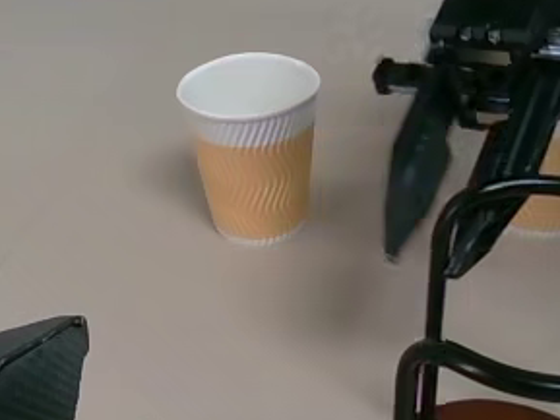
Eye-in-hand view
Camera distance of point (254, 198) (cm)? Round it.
roughly 41 cm
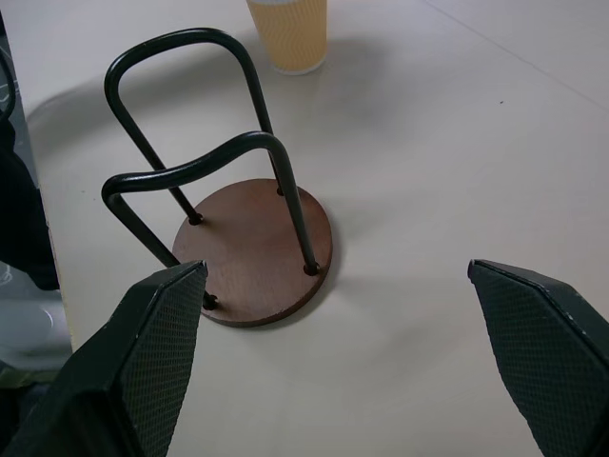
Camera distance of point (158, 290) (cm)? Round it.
roughly 7 cm
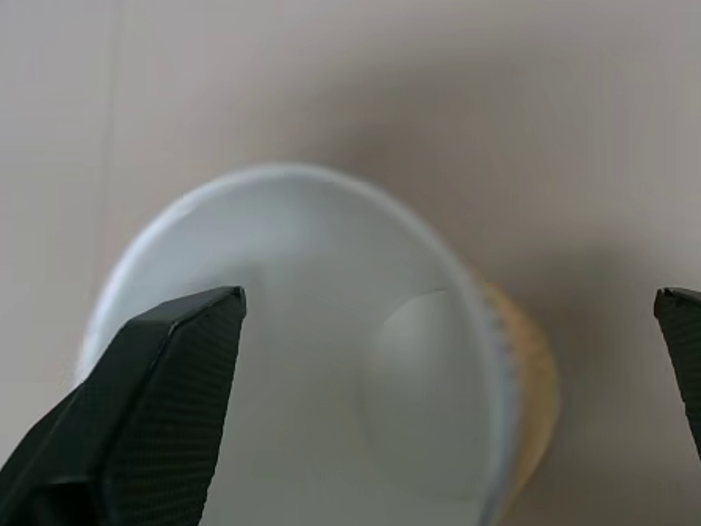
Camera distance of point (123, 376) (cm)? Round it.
roughly 7 cm
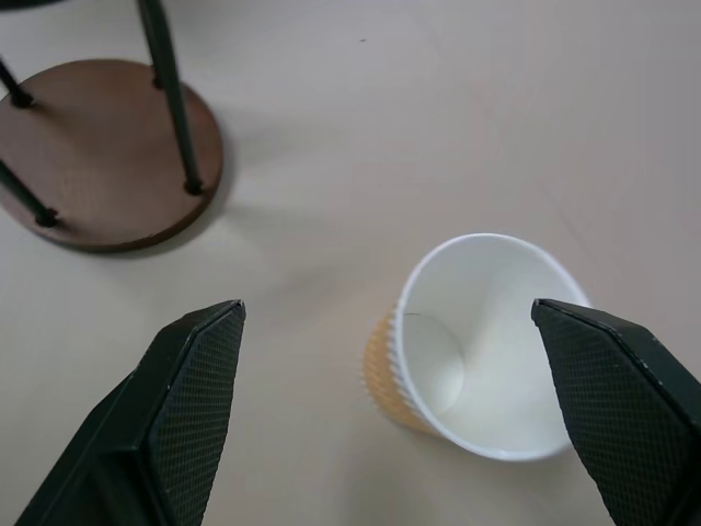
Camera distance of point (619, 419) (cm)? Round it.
roughly 7 cm
